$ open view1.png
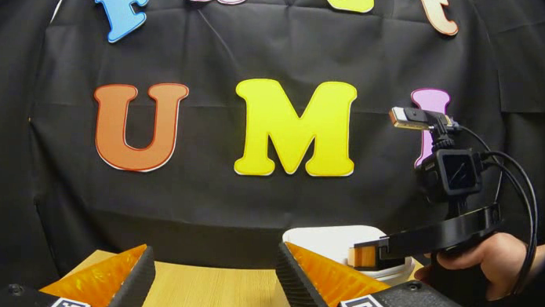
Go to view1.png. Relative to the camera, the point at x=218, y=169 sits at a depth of 0.650 m.
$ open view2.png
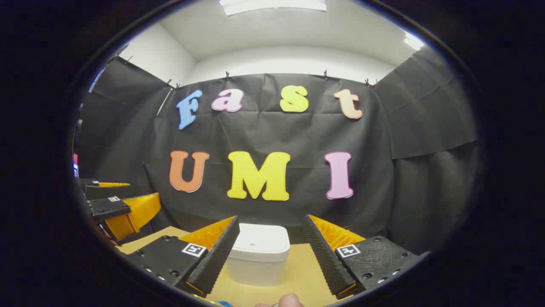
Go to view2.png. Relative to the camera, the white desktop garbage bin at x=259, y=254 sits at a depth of 0.257 m.
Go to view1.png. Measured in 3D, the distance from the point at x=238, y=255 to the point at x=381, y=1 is 1.043 m.
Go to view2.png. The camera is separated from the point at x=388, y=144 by 0.662 m.
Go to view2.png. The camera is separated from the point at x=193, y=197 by 0.691 m.
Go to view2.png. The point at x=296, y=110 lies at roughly 0.800 m from the camera.
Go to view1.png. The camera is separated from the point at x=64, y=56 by 0.519 m.
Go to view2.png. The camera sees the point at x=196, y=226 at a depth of 0.656 m.
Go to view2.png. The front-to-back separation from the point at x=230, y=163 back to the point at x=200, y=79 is 0.199 m.
